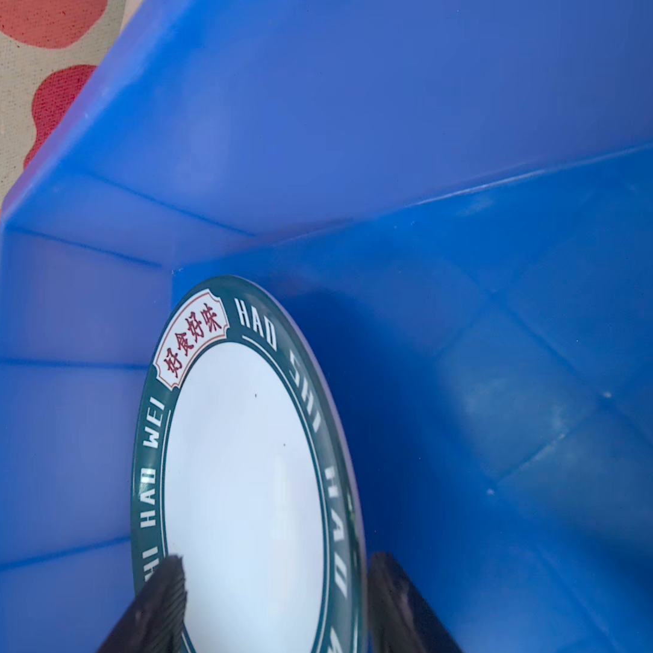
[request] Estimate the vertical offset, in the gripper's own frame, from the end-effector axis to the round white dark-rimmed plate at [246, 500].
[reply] Down 4.4 cm.
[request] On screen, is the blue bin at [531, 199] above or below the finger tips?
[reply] Above.
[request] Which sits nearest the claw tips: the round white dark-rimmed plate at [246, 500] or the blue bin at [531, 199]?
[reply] The round white dark-rimmed plate.
